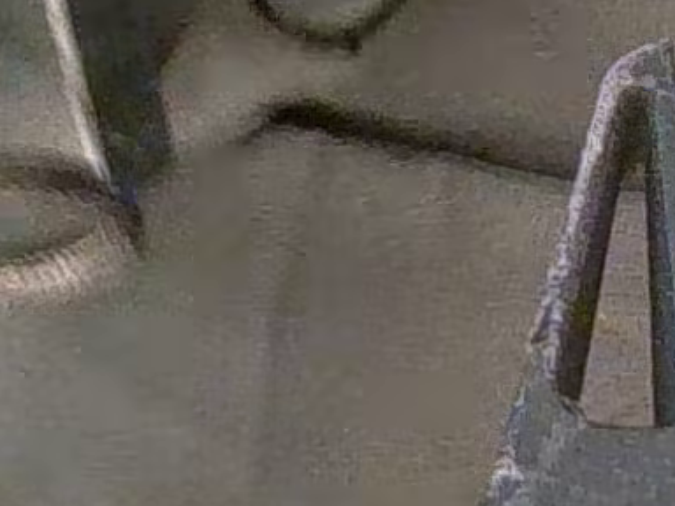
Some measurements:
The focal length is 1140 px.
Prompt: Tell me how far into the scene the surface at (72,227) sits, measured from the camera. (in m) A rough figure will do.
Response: 0.17 m

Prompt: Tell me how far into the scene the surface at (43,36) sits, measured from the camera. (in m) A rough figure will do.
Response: 0.16 m

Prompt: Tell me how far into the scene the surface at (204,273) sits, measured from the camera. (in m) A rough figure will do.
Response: 0.27 m

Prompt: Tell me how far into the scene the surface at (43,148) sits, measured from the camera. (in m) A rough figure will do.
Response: 0.18 m

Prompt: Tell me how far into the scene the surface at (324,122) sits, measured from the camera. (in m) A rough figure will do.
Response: 0.25 m

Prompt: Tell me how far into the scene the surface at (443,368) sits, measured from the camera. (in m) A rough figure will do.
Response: 0.25 m

